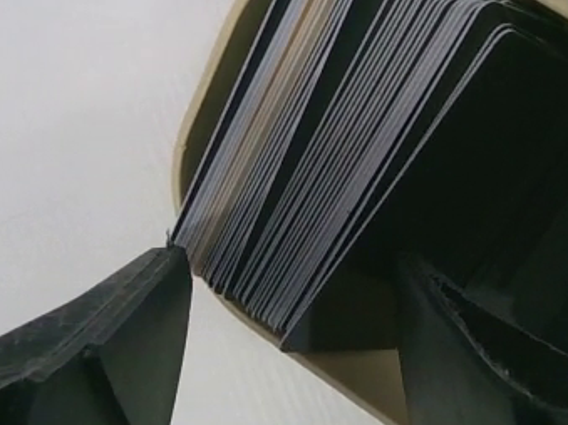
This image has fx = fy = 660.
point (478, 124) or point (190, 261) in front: point (478, 124)
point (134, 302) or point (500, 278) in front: point (134, 302)
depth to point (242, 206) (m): 0.15
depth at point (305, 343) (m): 0.15
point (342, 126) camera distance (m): 0.13
